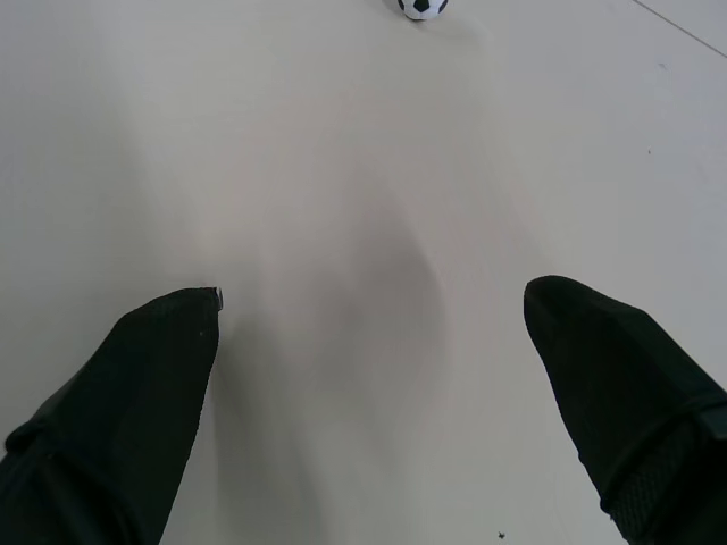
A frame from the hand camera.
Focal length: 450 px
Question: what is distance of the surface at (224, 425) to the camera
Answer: 0.097 meters

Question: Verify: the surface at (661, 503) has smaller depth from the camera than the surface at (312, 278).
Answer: Yep

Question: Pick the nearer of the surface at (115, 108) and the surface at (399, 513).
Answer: The surface at (399, 513)

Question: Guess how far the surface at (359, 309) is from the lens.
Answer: 0.118 meters

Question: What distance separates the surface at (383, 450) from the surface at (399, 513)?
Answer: 0.014 meters

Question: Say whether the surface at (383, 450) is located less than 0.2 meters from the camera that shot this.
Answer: Yep

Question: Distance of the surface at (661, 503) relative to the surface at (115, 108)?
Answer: 0.146 meters

